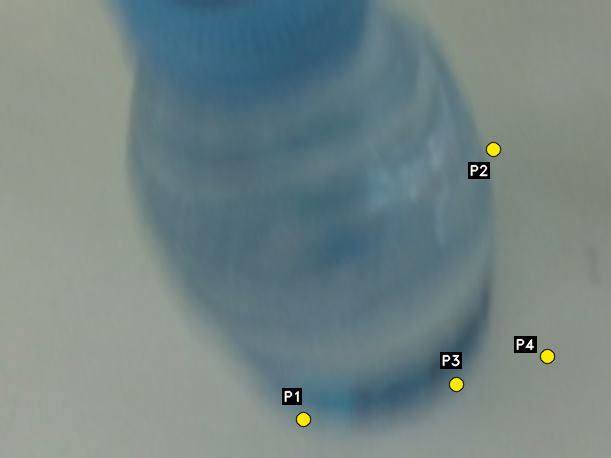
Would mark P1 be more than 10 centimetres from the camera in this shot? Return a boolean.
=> True
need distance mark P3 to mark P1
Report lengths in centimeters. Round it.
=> About 4 centimetres
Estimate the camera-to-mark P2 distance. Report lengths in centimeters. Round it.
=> About 28 centimetres
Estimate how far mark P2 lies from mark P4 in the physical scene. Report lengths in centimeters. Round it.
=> About 6 centimetres
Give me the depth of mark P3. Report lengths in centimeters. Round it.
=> About 26 centimetres
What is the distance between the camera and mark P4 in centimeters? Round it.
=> About 26 centimetres
